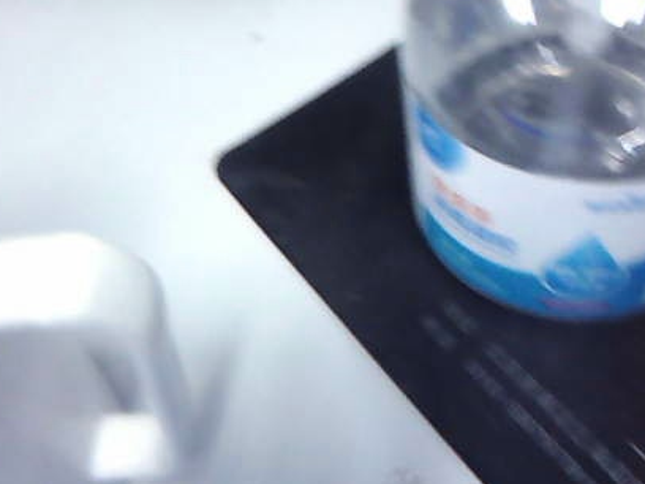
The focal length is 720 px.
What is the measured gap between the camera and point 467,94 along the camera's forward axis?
14.8 centimetres

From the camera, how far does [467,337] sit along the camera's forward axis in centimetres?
19.8

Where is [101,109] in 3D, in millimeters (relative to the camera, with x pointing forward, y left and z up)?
(273, 84, 51)

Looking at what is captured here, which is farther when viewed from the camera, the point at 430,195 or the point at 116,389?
the point at 116,389

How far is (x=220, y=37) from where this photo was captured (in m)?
0.29

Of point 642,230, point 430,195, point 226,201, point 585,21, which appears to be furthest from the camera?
point 226,201

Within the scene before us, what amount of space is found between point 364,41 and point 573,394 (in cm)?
15.3

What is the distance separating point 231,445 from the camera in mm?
193

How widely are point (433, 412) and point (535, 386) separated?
27 millimetres

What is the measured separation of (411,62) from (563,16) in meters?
0.04

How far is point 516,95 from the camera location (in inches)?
5.62

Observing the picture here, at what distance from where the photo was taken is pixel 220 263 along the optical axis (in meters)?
0.23

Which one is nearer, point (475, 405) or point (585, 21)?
point (585, 21)

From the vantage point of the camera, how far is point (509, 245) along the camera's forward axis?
170mm

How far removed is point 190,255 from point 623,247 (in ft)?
0.42

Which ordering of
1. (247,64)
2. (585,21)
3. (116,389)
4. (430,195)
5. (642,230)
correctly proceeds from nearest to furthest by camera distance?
1. (585,21)
2. (642,230)
3. (430,195)
4. (116,389)
5. (247,64)

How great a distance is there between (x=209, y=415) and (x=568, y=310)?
0.326 feet

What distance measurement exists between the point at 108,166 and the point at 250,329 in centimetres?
8.9

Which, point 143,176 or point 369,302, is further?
point 143,176

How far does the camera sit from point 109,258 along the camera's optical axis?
11.5cm

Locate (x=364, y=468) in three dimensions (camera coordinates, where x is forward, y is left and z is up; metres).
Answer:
(0.184, -0.011, -0.058)

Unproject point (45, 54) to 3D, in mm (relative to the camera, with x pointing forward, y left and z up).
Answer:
(297, 115, 78)

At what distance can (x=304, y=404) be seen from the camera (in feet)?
0.64
